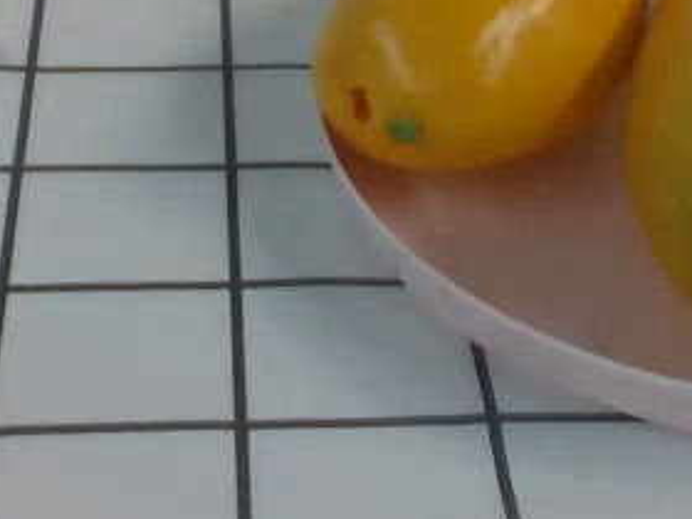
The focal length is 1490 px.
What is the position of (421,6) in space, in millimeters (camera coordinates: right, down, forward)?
(15, -51, 301)

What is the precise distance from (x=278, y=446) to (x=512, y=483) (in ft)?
0.145

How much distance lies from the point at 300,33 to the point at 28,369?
133mm

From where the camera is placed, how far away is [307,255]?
1.053 feet

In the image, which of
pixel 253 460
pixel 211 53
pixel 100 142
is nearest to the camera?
pixel 253 460

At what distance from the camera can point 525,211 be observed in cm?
33.1

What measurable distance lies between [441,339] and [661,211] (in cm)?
5.1

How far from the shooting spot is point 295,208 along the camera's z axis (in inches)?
13.10

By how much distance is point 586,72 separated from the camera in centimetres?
30.9

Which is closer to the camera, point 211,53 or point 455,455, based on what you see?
point 455,455

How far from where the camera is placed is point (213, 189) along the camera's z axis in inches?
13.28

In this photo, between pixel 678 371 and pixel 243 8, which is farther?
pixel 243 8

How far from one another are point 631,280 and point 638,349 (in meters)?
0.020

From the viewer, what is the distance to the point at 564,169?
13.47 inches

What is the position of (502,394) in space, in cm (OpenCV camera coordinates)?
(3.1, 2.6, 29.2)

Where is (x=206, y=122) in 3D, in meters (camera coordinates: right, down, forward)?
(-0.033, -0.033, 0.357)

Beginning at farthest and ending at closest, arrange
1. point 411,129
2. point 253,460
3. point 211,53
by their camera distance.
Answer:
point 211,53 > point 411,129 > point 253,460

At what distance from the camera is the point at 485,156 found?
1.019 ft

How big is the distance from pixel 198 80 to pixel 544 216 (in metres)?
0.096

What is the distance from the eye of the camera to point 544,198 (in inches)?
13.16

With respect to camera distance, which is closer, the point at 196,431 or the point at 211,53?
the point at 196,431

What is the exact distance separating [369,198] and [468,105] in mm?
35

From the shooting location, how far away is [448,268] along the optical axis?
0.316 m
